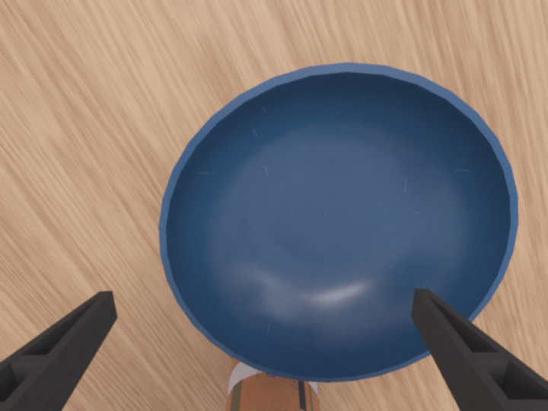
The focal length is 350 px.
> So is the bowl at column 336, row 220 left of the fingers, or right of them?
right
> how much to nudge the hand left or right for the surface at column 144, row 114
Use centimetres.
left 5.9 cm
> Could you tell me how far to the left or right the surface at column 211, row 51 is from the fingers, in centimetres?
left 2.5 cm
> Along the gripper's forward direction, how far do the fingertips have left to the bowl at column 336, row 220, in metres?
0.079 m
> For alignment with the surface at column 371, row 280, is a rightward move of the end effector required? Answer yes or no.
yes
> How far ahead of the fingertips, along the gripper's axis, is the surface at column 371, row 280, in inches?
3.0 in
